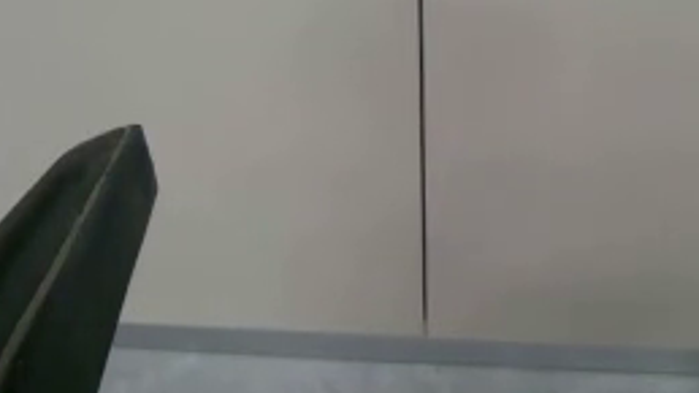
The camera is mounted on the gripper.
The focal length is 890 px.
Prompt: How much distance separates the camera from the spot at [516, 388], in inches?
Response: The camera sees the spot at [516, 388] at a depth of 32 inches.

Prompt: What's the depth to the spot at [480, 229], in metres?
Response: The spot at [480, 229] has a depth from the camera of 0.64 metres.

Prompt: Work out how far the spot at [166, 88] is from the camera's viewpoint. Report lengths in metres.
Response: The camera is separated from the spot at [166, 88] by 0.59 metres.

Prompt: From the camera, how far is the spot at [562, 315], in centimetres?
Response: The spot at [562, 315] sits 70 centimetres from the camera.

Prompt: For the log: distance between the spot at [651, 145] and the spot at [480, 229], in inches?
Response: distance from the spot at [651, 145] to the spot at [480, 229] is roughly 5 inches

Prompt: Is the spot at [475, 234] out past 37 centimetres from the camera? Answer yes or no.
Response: Yes

